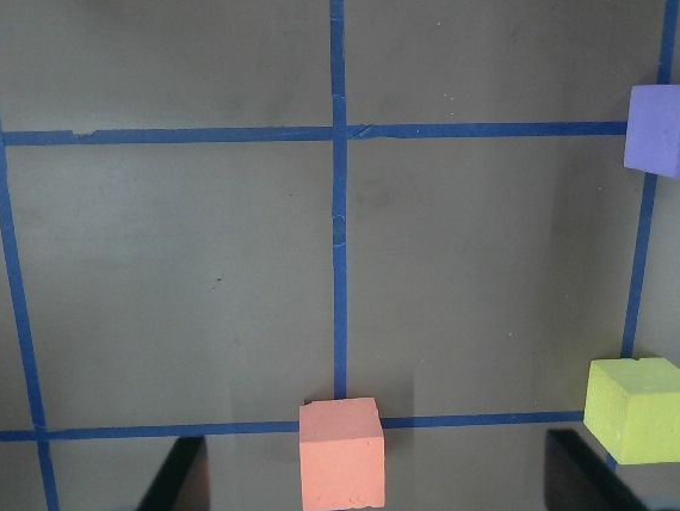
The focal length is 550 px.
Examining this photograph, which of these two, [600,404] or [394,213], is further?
[600,404]

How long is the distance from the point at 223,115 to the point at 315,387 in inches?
8.70

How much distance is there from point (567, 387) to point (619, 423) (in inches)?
2.09

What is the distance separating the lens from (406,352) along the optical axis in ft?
1.450

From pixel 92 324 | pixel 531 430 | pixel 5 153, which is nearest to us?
pixel 5 153

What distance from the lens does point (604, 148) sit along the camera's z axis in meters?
0.407

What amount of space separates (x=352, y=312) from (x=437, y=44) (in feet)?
0.668

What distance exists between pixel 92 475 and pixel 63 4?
36.1 centimetres

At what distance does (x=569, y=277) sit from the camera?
433 millimetres

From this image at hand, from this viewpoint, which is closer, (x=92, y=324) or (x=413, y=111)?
(x=413, y=111)

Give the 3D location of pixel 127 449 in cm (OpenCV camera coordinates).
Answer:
(-17.3, 15.7, 45.1)

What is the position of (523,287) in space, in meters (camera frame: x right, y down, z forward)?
(0.142, 0.024, 0.433)

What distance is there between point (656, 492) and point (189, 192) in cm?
47.2

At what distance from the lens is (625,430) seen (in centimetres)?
40.4

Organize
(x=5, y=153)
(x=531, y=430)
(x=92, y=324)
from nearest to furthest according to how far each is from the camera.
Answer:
(x=5, y=153), (x=92, y=324), (x=531, y=430)

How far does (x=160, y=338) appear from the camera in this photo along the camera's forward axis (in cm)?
42.7

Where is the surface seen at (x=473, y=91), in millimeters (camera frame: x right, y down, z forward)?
(94, -116, 391)

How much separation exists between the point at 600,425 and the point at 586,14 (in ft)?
1.005

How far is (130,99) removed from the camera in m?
0.379

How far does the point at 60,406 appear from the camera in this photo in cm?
43.7

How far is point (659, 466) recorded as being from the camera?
19.11 inches

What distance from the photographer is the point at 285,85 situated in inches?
15.05
